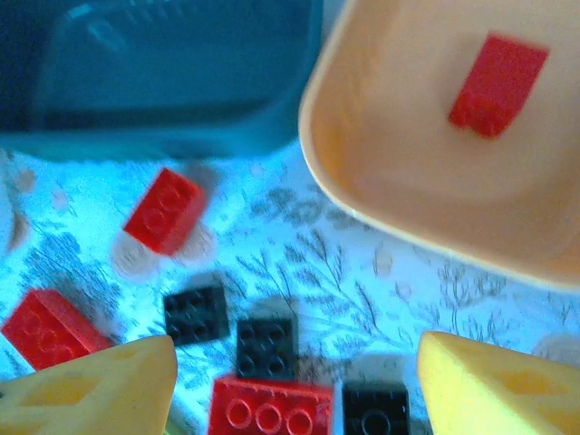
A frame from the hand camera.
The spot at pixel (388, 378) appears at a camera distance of 19cm.
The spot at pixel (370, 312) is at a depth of 20cm.
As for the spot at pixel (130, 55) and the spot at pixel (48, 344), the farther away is the spot at pixel (130, 55).
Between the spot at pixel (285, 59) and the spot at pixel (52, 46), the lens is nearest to the spot at pixel (285, 59).
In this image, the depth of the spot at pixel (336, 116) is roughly 20cm.
